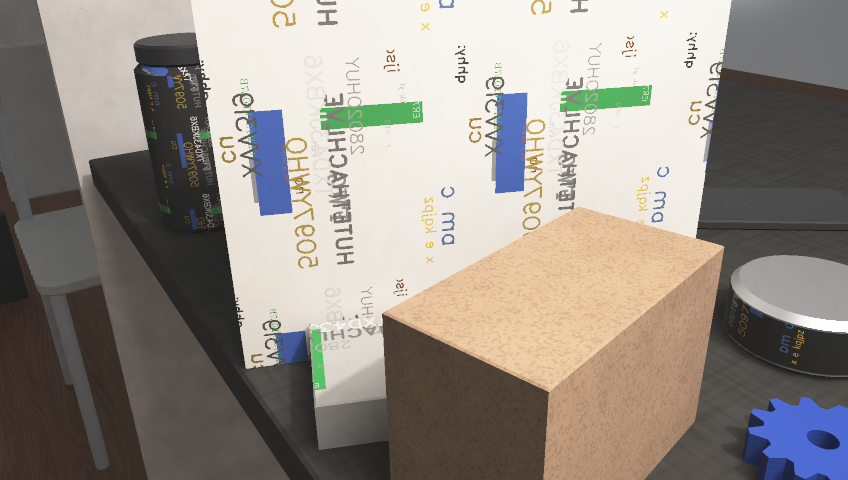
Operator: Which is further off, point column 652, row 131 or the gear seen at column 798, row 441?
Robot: point column 652, row 131
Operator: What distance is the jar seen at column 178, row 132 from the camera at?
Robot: 20.7 in
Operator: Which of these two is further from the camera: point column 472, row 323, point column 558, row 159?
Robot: point column 558, row 159
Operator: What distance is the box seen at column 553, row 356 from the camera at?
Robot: 9.1 in
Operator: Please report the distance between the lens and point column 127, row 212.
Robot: 24.1 in
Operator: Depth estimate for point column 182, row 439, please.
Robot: 38.0 in
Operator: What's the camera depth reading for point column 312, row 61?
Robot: 13.1 in
